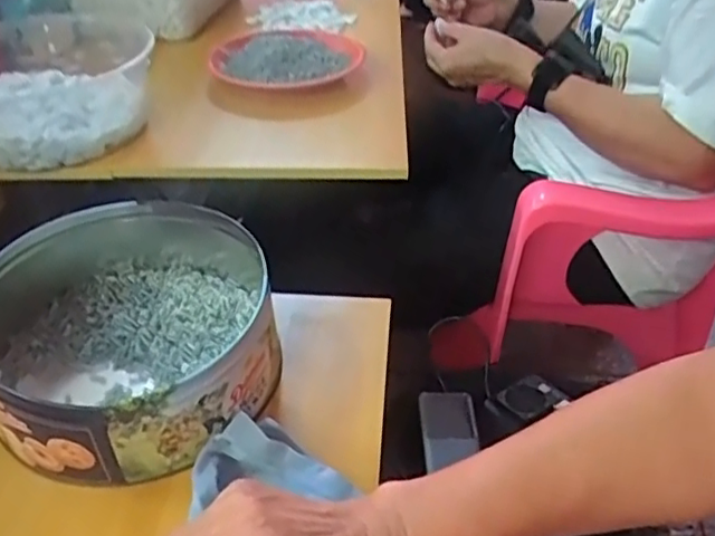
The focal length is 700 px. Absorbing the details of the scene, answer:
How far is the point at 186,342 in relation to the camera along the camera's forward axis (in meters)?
0.481

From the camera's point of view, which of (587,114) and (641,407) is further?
(587,114)

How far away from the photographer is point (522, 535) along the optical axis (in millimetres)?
348

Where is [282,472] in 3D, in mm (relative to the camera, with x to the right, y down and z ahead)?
(-44, 120, 406)

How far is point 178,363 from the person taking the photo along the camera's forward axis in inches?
18.28

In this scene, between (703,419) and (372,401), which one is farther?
(372,401)

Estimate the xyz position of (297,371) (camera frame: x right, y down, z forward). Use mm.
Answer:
(-42, 72, 484)

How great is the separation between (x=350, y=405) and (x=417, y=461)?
16.8 centimetres

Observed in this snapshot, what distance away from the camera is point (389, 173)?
0.714 metres

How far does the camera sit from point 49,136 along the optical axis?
681mm

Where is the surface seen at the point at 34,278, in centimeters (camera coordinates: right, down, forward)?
(-26.2, 0.9, 56.4)

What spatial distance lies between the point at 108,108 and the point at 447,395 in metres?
0.463

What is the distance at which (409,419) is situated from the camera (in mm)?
632

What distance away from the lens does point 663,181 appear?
0.783 metres

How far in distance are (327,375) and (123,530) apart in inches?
6.56

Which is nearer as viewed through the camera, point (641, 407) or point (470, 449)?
point (641, 407)

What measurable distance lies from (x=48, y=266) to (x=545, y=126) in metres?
0.598

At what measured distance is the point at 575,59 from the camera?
0.818 m

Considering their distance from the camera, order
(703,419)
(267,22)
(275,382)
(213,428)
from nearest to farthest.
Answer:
(703,419) → (213,428) → (275,382) → (267,22)

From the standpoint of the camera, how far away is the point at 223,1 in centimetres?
122.9

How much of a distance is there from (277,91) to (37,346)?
44.3 centimetres

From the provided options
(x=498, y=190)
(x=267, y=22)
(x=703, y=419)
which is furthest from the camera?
(x=267, y=22)

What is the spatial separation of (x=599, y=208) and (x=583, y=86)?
132mm
